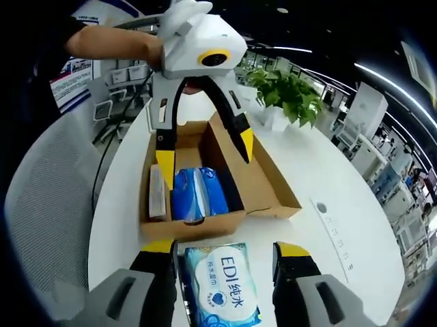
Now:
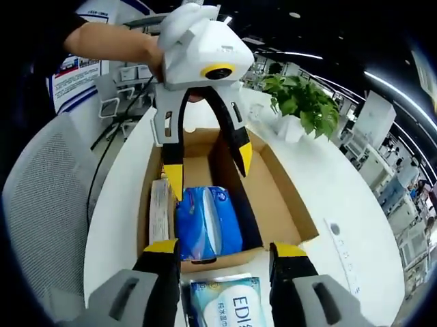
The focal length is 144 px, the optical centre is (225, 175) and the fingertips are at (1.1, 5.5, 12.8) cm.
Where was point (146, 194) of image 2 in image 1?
[146, 176]
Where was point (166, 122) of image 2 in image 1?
[161, 110]
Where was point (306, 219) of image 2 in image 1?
[287, 192]
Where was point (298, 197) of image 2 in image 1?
[279, 174]
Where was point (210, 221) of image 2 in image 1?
[200, 193]
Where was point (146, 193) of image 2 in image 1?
[146, 176]
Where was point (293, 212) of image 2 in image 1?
[275, 186]
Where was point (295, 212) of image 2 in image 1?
[276, 186]
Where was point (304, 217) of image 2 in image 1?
[285, 191]
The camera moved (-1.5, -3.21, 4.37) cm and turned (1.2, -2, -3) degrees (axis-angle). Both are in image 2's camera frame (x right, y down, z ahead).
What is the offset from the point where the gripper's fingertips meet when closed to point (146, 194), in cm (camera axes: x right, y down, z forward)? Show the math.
Match in image 1: (146, 176)
Lens distortion: too large to triangulate
Depth: about 19.3 cm
Right of the camera: about -11.9 cm
Down from the camera: about 2.9 cm
Offset = (right, down, depth) - fingertips = (-11.9, 2.9, 19.3) - (1.1, 5.5, 12.8) = (-13.0, -2.6, 6.5) cm
Would closing now pinch that exact spot? no
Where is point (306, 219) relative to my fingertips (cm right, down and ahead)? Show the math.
Match in image 1: (287, 192)
Lens distortion: too large to triangulate
Depth: about 26.1 cm
Right of the camera: about 17.1 cm
Down from the camera: about 9.3 cm
Offset = (right, down, depth) - fingertips = (17.1, 9.3, 26.1) - (1.1, 5.5, 12.8) = (16.0, 3.8, 13.3) cm
Would closing now pinch that exact spot? no
